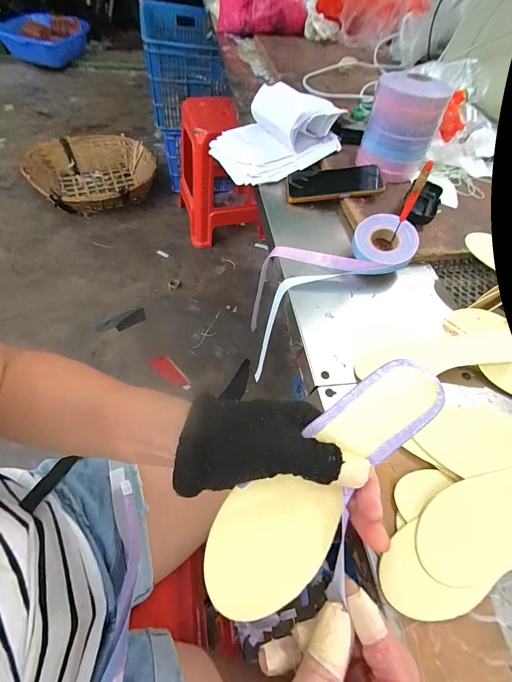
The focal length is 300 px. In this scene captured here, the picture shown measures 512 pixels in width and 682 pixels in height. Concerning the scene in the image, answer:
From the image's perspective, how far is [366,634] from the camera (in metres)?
0.153

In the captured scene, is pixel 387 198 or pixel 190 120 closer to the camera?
pixel 387 198

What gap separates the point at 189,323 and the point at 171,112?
0.954 meters

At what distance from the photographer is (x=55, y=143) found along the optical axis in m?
1.559

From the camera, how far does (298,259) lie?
0.461 meters

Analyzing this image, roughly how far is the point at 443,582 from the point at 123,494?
31.9cm

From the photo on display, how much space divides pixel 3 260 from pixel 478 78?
5.798 feet

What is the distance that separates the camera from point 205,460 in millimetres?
186

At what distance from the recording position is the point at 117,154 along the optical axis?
1721 millimetres

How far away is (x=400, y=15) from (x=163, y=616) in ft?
4.973

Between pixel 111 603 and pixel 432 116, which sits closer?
pixel 111 603

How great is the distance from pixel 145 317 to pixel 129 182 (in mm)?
978

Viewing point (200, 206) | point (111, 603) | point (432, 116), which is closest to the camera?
point (111, 603)

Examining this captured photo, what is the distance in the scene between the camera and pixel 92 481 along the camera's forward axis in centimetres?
37.0

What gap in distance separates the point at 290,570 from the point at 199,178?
143.1cm

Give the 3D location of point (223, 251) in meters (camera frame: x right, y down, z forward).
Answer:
(-0.161, -0.445, 1.509)

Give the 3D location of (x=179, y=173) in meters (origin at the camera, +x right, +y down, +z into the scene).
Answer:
(-0.405, -0.892, 1.622)

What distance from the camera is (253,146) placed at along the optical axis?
593 mm

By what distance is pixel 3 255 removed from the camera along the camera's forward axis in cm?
136.2

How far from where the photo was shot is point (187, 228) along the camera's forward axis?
1551 millimetres

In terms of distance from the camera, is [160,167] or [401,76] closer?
[401,76]

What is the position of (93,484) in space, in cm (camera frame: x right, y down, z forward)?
(-19.6, 17.3, 36.7)

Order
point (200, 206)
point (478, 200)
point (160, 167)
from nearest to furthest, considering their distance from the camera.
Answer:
point (478, 200), point (200, 206), point (160, 167)
